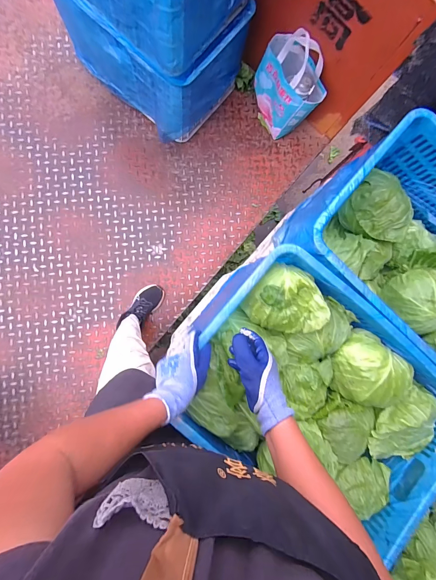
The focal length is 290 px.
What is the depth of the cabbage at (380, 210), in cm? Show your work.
Endpoints: (396, 177), (350, 232)
Real span ≈ 20.5 cm
Apparent span = sqrt((396 - 350)^2 + (232 - 177)^2) = 72 px
Distance from the camera = focal length * real span / apparent span = 290 * 20.5 / 72 = 82.6 cm
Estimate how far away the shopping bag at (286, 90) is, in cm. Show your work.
Endpoints: (278, 33), (278, 139)
Real span ≈ 42.3 cm
Apparent span = 139 - 33 = 106 px
Distance from the camera = focal length * real span / apparent span = 290 * 42.3 / 106 = 115.7 cm
